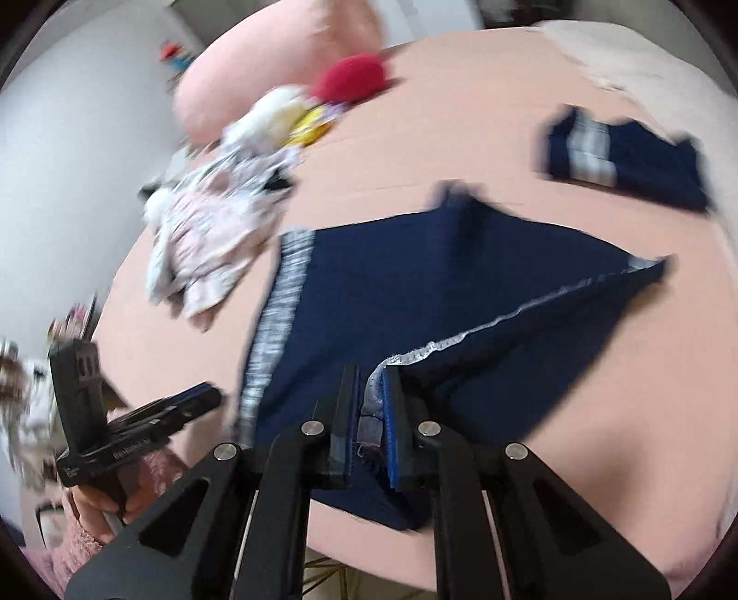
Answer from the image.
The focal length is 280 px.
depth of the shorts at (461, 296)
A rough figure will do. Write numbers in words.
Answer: Twenty-one centimetres
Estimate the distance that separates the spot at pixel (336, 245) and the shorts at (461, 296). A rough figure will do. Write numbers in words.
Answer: Fifteen centimetres
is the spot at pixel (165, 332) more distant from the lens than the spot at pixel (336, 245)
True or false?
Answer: True
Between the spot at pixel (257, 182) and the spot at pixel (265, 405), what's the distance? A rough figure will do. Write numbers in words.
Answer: Thirty-nine centimetres
